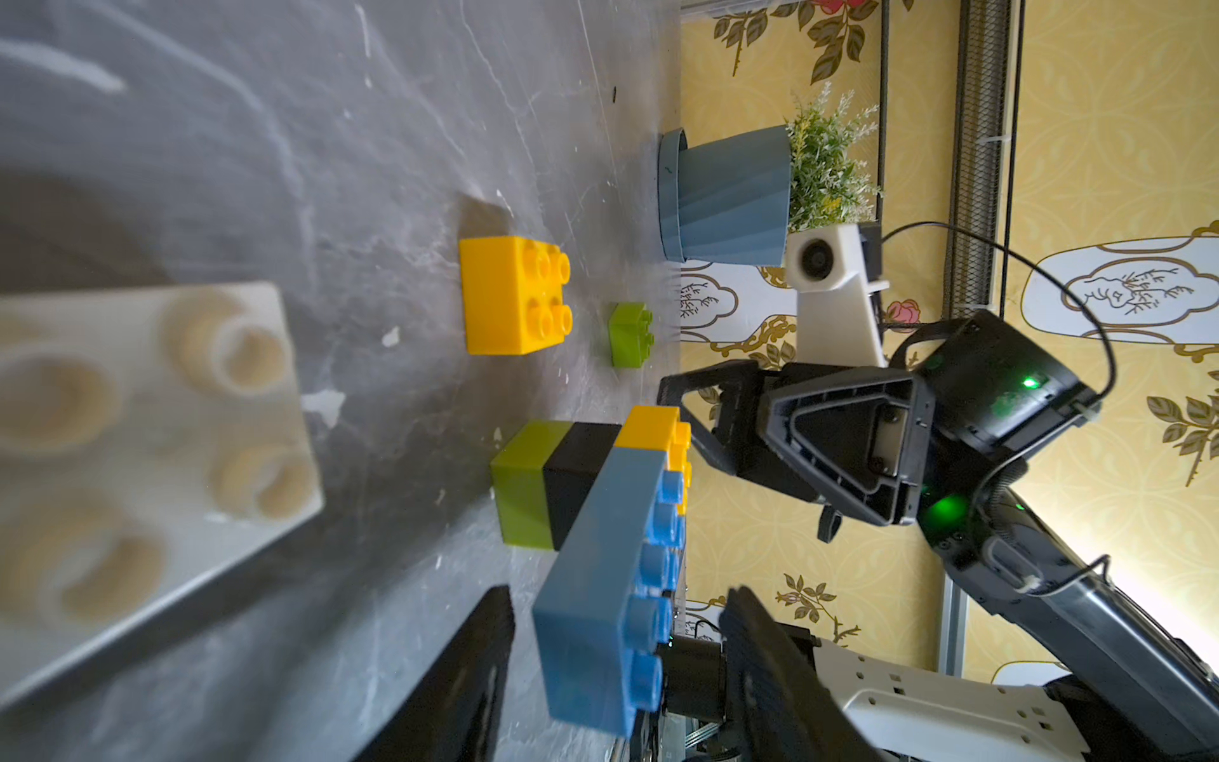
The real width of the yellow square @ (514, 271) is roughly 0.032 m.
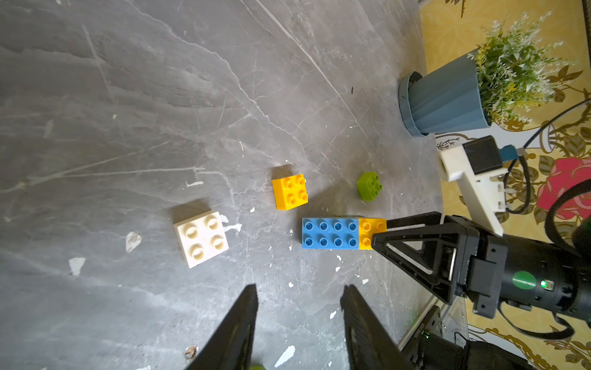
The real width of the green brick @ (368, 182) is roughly 0.036 m.
